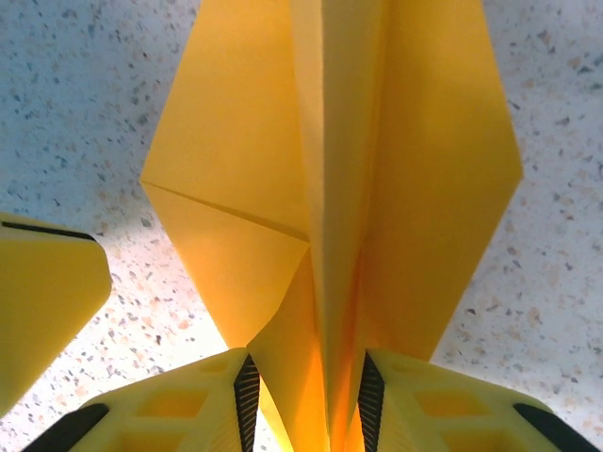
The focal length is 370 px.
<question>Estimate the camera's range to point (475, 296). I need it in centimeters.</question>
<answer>10.6</answer>
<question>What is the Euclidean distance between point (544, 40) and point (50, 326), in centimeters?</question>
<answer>13.6</answer>
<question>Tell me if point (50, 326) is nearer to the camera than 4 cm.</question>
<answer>nope</answer>
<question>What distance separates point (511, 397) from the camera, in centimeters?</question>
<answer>6.4</answer>
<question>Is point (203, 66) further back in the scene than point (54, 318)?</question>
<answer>yep</answer>
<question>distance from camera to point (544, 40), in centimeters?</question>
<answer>9.5</answer>
